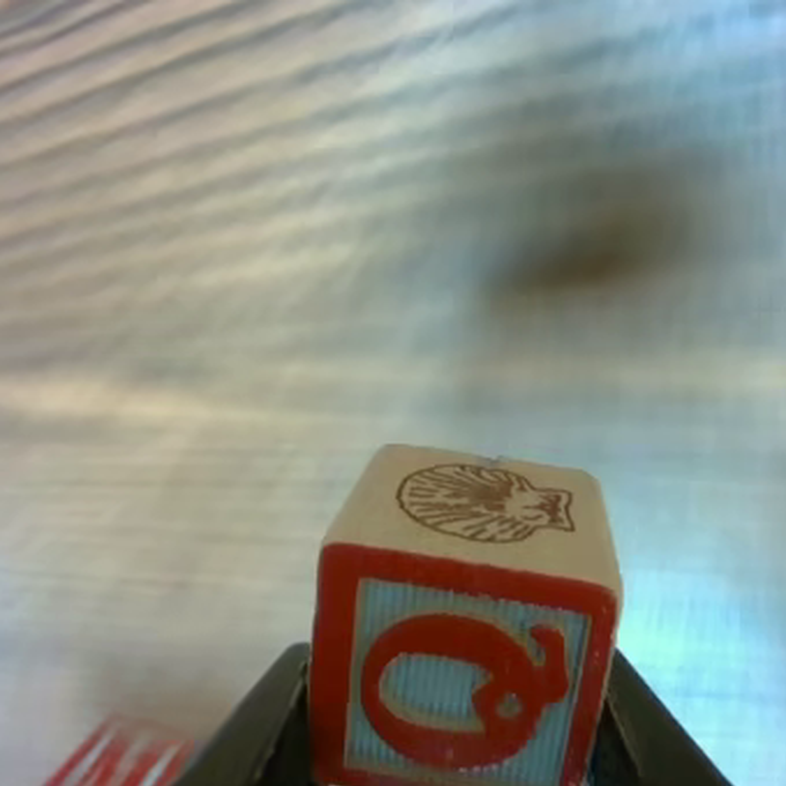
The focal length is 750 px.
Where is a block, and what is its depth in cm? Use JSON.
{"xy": [470, 586], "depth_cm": 7.2}
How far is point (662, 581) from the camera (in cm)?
15.9
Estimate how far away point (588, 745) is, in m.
0.075
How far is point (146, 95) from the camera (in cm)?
15.2
